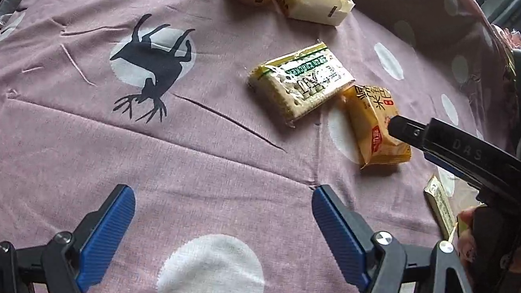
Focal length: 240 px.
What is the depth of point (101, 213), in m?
0.085
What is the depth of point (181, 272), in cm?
12.2
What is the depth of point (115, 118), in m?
0.155
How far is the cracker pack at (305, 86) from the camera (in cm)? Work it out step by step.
Real size ~ 5.4 cm
Edges: (285, 55), (318, 107)
Size in pixels = sqrt((318 - 285)**2 + (107 - 55)**2) = 62 px
Distance = focal length * real size / size in pixels = 240 * 5.4 / 62 = 20.9 cm
